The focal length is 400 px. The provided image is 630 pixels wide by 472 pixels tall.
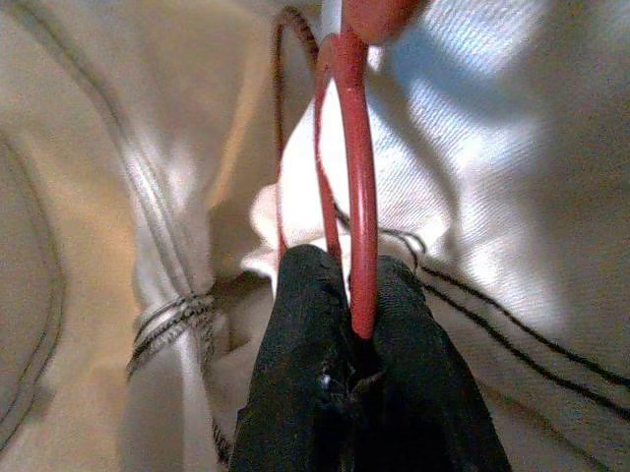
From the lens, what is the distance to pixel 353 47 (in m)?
0.063

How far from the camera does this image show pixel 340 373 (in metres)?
0.063

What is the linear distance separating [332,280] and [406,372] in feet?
0.062

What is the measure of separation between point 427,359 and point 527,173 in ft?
0.139

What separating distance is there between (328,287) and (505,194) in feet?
0.140

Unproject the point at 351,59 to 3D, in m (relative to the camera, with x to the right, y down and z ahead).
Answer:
(0.006, -0.027, 0.062)

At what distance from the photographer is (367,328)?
6.9 cm

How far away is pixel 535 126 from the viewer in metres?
0.078

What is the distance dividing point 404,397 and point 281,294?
25 millimetres

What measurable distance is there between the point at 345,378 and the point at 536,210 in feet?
0.171

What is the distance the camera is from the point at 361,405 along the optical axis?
0.203 ft

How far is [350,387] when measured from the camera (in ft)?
0.207

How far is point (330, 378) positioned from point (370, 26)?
0.054 meters

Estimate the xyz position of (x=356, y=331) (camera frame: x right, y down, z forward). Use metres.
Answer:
(0.008, 0.017, 0.069)

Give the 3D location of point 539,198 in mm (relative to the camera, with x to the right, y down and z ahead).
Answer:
(46, -7, 80)

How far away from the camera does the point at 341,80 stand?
0.063m

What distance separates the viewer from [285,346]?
59 millimetres

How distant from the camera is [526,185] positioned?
0.258ft
